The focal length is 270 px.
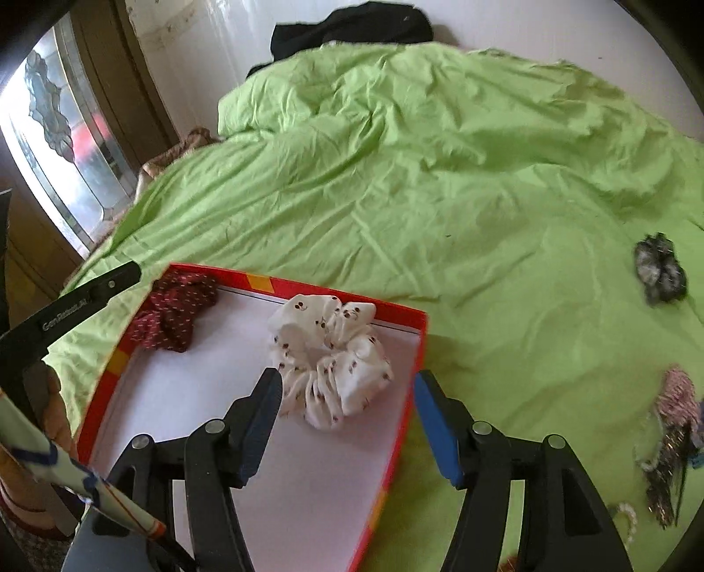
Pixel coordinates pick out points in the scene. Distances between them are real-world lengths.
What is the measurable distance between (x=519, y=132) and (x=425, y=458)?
358mm

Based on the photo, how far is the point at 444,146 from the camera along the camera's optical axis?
294 millimetres

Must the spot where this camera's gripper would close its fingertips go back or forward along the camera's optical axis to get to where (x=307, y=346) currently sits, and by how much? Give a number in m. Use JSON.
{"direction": "forward", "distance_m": 0.037}

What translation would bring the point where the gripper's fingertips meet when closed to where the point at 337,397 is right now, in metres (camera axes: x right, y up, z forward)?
(-0.007, -0.017, 0.018)

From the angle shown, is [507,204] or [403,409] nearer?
[403,409]

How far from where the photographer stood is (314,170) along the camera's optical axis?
334mm

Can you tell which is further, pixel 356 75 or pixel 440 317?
pixel 356 75

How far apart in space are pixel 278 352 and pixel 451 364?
4.70 inches

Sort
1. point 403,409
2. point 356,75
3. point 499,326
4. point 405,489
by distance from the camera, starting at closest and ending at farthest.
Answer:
point 405,489
point 403,409
point 499,326
point 356,75

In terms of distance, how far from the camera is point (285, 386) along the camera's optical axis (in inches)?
6.26

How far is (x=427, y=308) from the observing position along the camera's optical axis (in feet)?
0.680

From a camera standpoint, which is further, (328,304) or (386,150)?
(386,150)

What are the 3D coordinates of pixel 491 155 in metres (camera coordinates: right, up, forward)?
(0.185, 0.190, 0.272)

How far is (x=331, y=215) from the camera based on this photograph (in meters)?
0.294

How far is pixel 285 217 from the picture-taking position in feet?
0.980

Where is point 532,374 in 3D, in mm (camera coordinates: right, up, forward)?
(135, -51, 158)

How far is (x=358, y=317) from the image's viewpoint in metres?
0.168

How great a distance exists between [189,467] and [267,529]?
0.416 ft

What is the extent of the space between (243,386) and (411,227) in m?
0.210

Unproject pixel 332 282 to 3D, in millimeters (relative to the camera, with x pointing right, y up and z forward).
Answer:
(-13, 19, 235)

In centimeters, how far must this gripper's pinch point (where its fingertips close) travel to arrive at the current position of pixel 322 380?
2.9

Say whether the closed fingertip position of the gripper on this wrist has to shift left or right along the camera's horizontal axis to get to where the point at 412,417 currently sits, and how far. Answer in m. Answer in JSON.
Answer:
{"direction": "right", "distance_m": 0.042}

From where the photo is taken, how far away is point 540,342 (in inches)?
6.70

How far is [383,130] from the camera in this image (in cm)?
32.2

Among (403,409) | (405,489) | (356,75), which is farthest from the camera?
(356,75)

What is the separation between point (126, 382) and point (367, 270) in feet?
0.874

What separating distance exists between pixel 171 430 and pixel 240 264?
0.180 m
